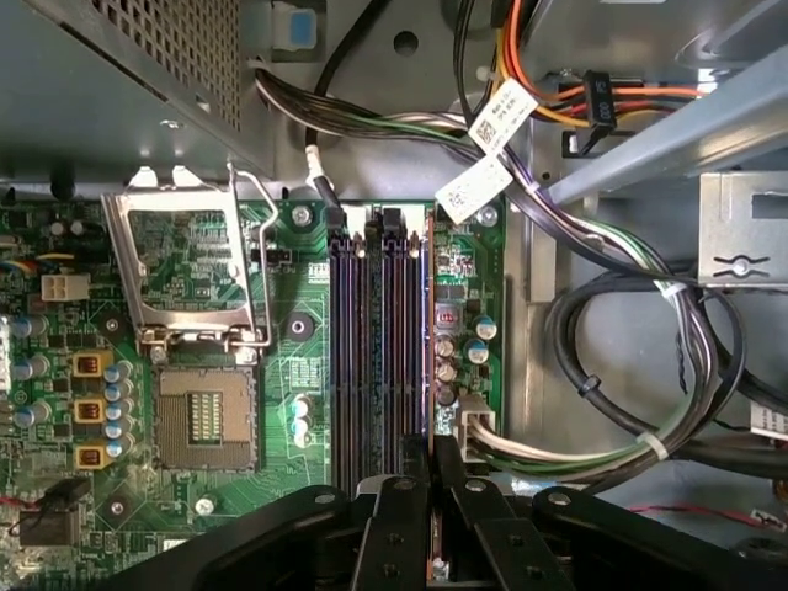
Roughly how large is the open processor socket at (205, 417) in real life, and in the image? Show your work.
True size: about 4.0 cm
Opposite edges: (205, 369), (205, 468)
Size in the image = 468 - 369 = 99 px
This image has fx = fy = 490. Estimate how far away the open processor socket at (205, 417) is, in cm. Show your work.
Distance = focal length * true size / size in the image = 490 * 4.0 / 99 = 19.8 cm
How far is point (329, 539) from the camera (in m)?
0.100
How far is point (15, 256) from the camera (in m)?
0.193
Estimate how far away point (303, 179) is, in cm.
19.9
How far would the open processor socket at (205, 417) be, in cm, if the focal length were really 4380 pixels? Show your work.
Distance = focal length * true size / size in the image = 4380 * 4.0 / 99 = 177.0 cm
